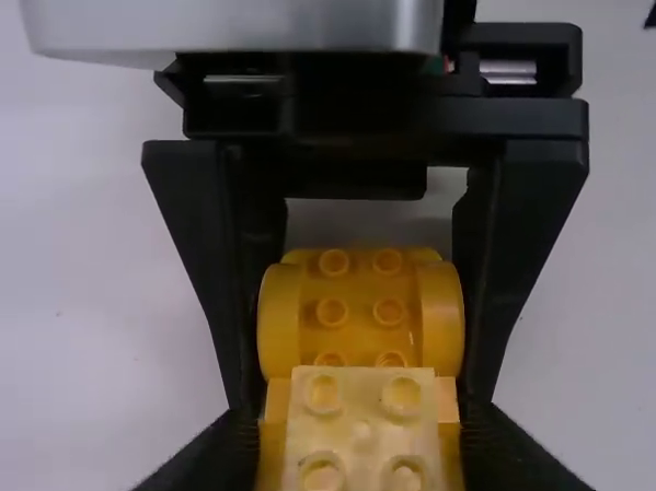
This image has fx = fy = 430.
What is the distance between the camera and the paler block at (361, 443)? 8.9 cm
